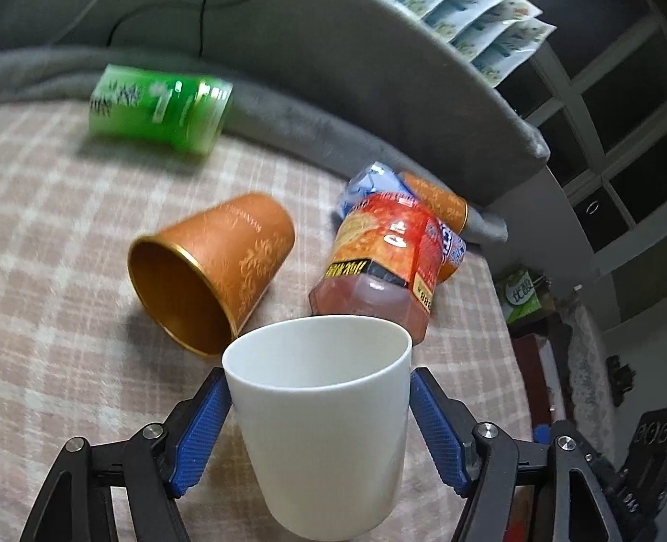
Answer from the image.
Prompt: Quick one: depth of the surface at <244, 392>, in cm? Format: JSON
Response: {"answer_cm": 8.4}

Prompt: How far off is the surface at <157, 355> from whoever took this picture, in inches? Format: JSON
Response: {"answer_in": 5.4}

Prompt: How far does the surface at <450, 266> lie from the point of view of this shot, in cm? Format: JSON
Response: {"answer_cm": 25.5}

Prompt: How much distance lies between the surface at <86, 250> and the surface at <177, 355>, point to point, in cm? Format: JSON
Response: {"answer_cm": 9.2}

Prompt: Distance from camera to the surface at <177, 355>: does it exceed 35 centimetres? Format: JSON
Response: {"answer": false}

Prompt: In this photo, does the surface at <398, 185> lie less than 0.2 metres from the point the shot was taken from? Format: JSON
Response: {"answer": false}

